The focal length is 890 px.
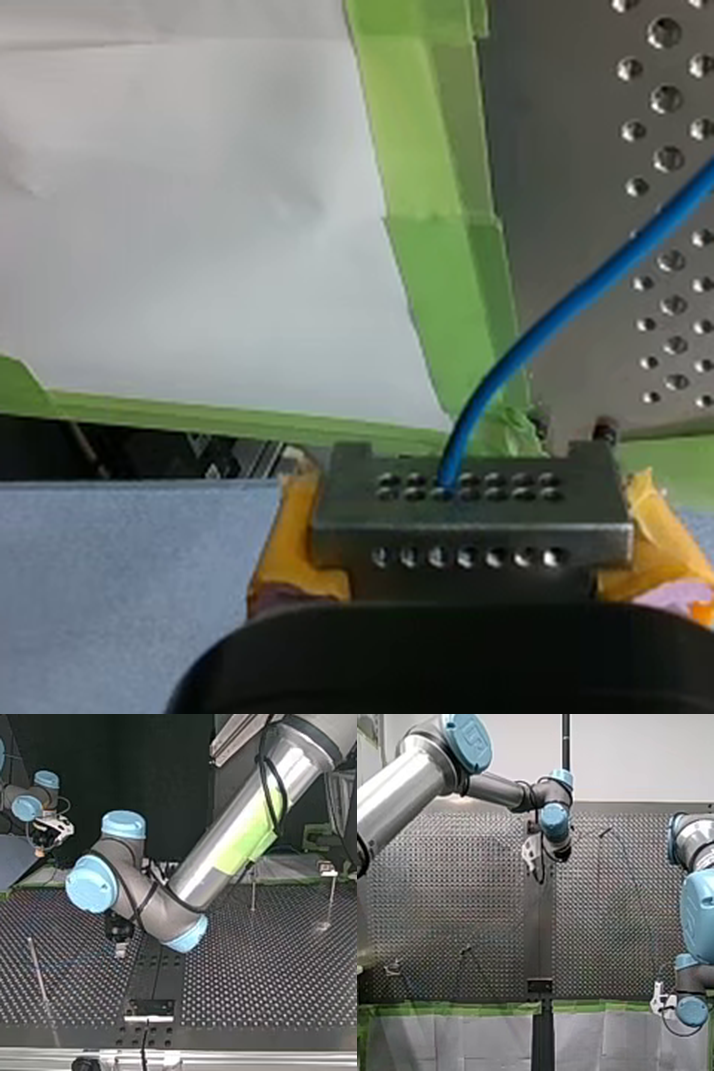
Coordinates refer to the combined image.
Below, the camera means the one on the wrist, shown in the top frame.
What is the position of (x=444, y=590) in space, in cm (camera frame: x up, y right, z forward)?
(-3.1, 1.1, 11.6)

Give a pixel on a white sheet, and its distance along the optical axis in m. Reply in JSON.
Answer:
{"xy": [118, 180], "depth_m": 0.375}

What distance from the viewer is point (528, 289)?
1.073 feet

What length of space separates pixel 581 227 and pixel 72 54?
0.630ft

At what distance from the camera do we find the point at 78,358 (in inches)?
18.96

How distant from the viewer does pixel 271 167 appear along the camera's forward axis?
1.088ft

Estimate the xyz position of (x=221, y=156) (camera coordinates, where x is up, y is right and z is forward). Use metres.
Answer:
(0.074, -0.049, 0.339)

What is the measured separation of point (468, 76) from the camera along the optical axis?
0.893 feet

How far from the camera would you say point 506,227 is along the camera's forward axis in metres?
0.31

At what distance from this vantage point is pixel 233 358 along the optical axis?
42.8 cm

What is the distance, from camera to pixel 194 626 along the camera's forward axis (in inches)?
20.92

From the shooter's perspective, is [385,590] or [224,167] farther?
[224,167]

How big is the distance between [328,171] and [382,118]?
34mm

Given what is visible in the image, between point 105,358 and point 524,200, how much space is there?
0.26m

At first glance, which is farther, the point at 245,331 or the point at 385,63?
the point at 245,331

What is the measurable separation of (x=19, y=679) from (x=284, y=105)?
461mm

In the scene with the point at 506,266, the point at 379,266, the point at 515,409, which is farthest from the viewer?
the point at 515,409

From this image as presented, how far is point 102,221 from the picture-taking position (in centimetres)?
39.9
